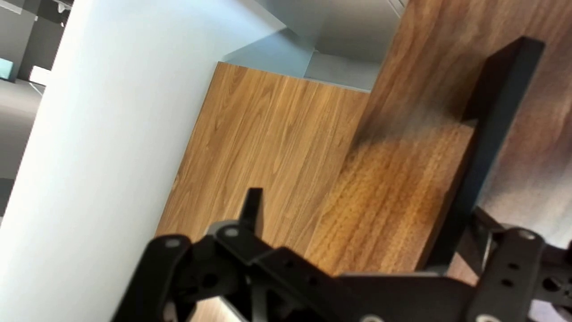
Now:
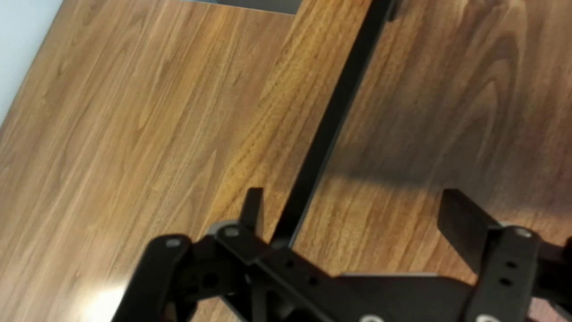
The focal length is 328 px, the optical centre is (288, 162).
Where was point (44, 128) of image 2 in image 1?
[209, 167]
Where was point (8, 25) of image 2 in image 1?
[184, 98]
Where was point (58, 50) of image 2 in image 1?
[213, 111]
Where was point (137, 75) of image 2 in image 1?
[270, 134]
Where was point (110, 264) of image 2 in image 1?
hidden
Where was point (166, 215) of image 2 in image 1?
[296, 235]
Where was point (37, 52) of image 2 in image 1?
[199, 112]
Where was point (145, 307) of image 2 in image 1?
on the gripper
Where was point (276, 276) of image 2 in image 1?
on the gripper
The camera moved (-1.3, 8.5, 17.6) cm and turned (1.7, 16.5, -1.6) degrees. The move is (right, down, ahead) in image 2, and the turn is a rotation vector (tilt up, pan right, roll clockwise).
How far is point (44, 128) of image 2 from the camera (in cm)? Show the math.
Match in image 1: (209, 167)
Lens distortion: small
With the camera's turn undone = (209, 167) rotated by (-1.7, -16.5, 1.6) degrees = (98, 174)
Shift in x = 98 - 44 = 54 px
Pixels from centre = 98 - 288 = -190 px
Depth = (focal length × move right - pixels from centre × move ahead) / shift = (328 × (-1.3) - (-190) × 17.6) / 54 = (-426.4 - (-3344)) / 54 = 2917.6 / 54 = 54.0 cm
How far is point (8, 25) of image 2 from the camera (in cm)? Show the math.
Match in image 1: (184, 98)
Lens distortion: small
With the camera's turn undone = (184, 98) rotated by (-1.7, -16.5, 1.6) degrees = (69, 95)
Shift in y = 95 - 25 = 70 px
Pixels from centre = 95 - 162 = -67 px
Depth = (focal length × move down - pixels from centre × move ahead) / shift = (328 × 8.5 - (-67) × 17.6) / 70 = (2788 - (-1179.2)) / 70 = 3967.2 / 70 = 56.7 cm
